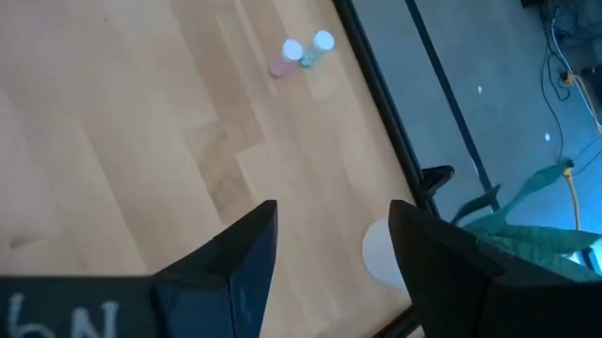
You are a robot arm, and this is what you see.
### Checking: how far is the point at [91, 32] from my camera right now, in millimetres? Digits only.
339

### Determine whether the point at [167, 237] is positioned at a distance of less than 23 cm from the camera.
No

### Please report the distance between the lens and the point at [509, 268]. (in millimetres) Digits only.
62

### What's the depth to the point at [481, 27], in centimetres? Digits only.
212.8

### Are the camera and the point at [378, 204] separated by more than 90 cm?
No

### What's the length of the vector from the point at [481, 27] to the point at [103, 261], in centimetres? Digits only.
258.4

